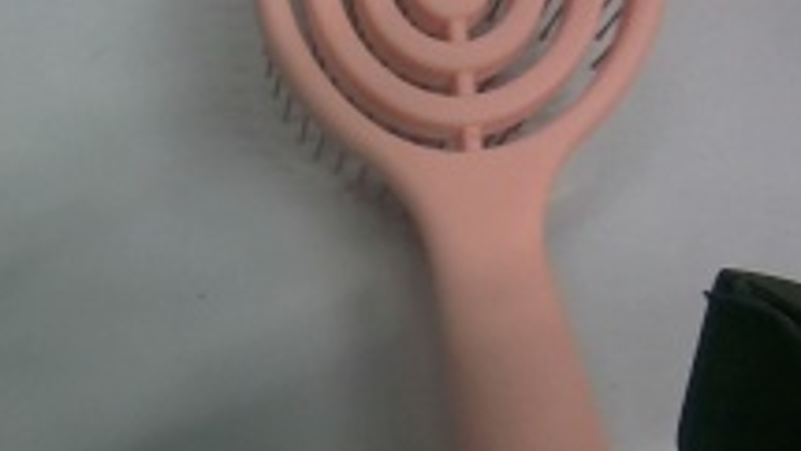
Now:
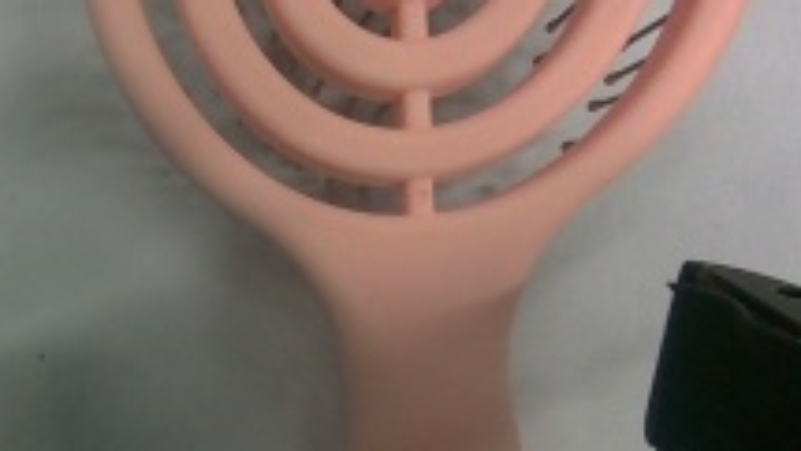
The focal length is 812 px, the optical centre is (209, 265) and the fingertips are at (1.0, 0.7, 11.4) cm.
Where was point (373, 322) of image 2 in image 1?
[450, 221]
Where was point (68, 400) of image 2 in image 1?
[217, 330]
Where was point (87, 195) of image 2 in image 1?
[236, 186]
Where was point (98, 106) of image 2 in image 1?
[247, 127]
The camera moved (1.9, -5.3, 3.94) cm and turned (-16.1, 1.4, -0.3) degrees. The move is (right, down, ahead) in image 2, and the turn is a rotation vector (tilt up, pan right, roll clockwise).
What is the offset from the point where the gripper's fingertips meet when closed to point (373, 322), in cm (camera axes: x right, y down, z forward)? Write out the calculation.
Match in image 1: (450, 221)
Lens distortion: small
Without the rotation = (450, 221) rotated by (16.1, -1.4, 0.3) degrees = (442, -15)
Shift in y = -15 - 322 = -337 px
Pixels from centre = -15 - 265 = -280 px
Depth = (focal length * move down - pixels from centre * move ahead) / shift = (812 * (-5.3) - (-280) * 3.94) / (-337) = (-4303.6 - (-1103.2)) / (-337) = -3200.4 / (-337) = 9.5 cm
Right of the camera = (x - centre x) * depth / focal length = (373 - 209) * 9.5 / 812 = 1.9 cm
Down from the camera = (y - centre y) * depth / focal length = (322 - 265) * 9.5 / 812 = 0.7 cm
From the fingertips = (right, down, depth) - fingertips = (1.9, 0.7, 9.5) - (1.0, 0.7, 11.4) = (0.9, 0.0, -1.9) cm
Would closing now pinch that exact spot? yes
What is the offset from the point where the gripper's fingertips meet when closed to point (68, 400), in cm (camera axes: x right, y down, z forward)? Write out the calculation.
Match in image 1: (217, 330)
Lens distortion: small
Without the rotation = (217, 330) rotated by (16.1, -1.4, 0.3) degrees = (197, 99)
Shift in y = 99 - 400 = -301 px
Pixels from centre = 99 - 265 = -166 px
Depth = (focal length * move down - pixels from centre * move ahead) / shift = (812 * (-5.3) - (-166) * 3.94) / (-301) = (-4303.6 - (-654.04)) / (-301) = -3649.56 / (-301) = 12.1 cm
Right of the camera = (x - centre x) * depth / focal length = (68 - 209) * 12.1 / 812 = -2.1 cm
Down from the camera = (y - centre y) * depth / focal length = (400 - 265) * 12.1 / 812 = 2.0 cm
From the fingertips = (right, down, depth) - fingertips = (-2.1, 2.0, 12.1) - (1.0, 0.7, 11.4) = (-3.1, 1.3, 0.7) cm
Would closing now pinch that exact spot? maybe
